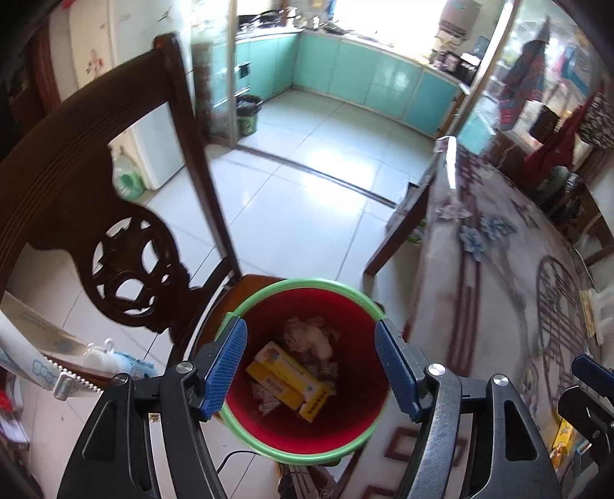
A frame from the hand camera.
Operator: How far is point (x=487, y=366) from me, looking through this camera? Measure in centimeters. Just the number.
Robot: 21.2
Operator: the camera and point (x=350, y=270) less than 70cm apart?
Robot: No.
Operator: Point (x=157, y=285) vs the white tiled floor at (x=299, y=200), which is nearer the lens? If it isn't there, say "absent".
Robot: point (x=157, y=285)
